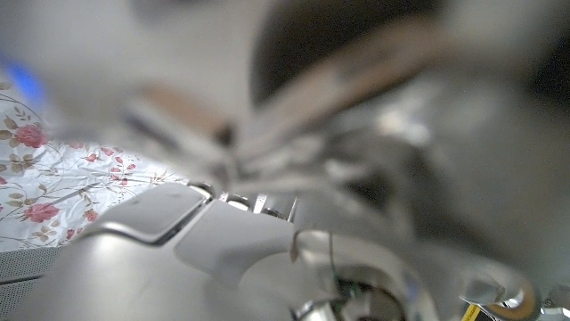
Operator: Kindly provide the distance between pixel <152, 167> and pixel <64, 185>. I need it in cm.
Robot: 19.7 cm
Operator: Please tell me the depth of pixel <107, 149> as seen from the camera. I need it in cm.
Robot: 53.6 cm
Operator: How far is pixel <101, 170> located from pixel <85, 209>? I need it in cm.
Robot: 13.3 cm
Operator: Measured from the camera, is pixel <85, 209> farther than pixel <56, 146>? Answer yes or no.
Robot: yes
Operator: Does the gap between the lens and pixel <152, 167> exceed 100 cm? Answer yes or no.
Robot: no
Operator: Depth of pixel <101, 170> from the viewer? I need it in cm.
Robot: 55.4 cm
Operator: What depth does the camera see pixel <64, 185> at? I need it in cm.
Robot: 52.6 cm
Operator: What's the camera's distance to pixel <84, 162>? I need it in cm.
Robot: 52.1 cm
